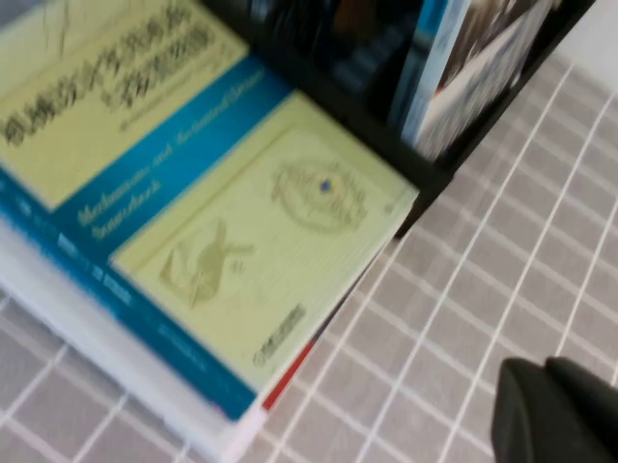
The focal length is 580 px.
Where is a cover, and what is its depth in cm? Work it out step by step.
Location: (183, 182)
Opposite edges: (47, 67), (329, 310)
Size in the image = √((329 − 47)² + (310 − 67)²) = 372 px
Physical size ≈ 23.5 cm
Depth = focal length × physical size / size in the image = 580 × 23.5 / 372 = 36.6 cm
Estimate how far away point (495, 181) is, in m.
0.516
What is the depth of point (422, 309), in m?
0.448
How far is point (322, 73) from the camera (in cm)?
39.7
